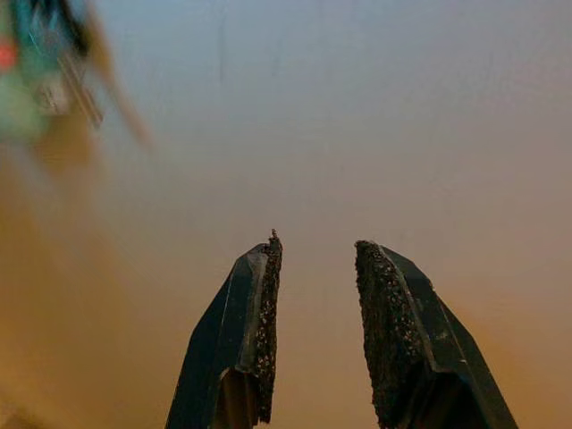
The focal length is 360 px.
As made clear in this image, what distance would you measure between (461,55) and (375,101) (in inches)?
1.59

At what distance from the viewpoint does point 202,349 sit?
0.071 meters

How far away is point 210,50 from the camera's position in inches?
7.44

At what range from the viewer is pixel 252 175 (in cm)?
22.6

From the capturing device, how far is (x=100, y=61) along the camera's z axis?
212 millimetres

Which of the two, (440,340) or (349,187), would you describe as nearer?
(440,340)

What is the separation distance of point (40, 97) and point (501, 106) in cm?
27.0

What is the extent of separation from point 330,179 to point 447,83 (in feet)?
0.253

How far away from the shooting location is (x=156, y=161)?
0.246m

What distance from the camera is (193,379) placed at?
0.217 feet

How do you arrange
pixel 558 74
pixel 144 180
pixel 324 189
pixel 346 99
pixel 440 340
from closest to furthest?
1. pixel 440 340
2. pixel 558 74
3. pixel 346 99
4. pixel 324 189
5. pixel 144 180

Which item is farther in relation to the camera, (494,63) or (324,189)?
(324,189)

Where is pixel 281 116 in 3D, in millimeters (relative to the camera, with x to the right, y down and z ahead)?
(-2, -51, 197)

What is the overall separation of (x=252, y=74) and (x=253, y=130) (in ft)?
0.102

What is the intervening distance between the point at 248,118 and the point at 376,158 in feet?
0.246

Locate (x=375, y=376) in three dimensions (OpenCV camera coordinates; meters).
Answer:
(0.022, 0.041, 0.089)

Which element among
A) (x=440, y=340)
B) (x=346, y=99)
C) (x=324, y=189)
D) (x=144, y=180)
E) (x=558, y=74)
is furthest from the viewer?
(x=144, y=180)

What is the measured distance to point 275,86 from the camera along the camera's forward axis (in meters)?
0.189

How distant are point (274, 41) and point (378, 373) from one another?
0.501 feet

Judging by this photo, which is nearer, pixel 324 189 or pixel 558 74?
pixel 558 74

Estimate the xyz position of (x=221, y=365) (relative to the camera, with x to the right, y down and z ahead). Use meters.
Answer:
(-0.012, 0.029, 0.067)

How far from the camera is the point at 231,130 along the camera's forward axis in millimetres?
213

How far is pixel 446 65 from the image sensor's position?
0.157 meters
